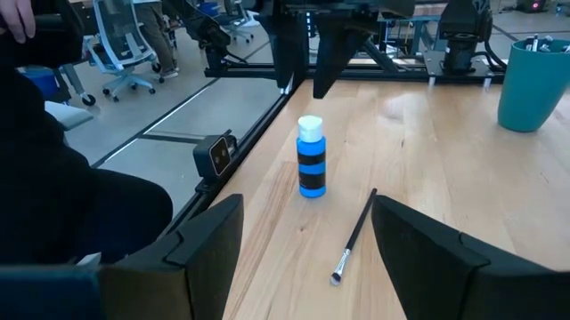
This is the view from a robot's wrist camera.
In the real scene, the surface at (179, 185) and the thin dark paintbrush at (354, 239) are separated by 65.0 in, point to point.
The depth of the thin dark paintbrush at (354, 239) is 11.7 in.
In this image, the depth of the surface at (94, 96) is roughly 131.5 in.
Comparing how far the surface at (515, 25) and the surface at (179, 185) are from the camera, the farther is the surface at (515, 25).
